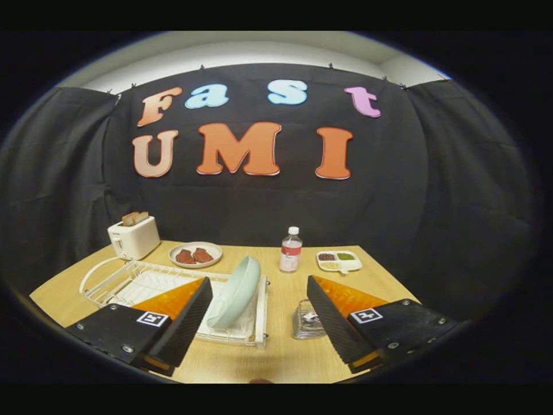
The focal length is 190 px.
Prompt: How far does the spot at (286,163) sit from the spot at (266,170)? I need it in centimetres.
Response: 8.4 cm

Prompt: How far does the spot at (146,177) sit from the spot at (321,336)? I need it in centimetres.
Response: 95.6 cm

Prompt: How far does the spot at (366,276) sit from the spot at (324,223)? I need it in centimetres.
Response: 32.3 cm

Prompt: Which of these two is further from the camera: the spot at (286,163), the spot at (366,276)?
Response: The spot at (286,163) is farther.

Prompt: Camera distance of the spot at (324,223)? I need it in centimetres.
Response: The depth is 78.7 cm.

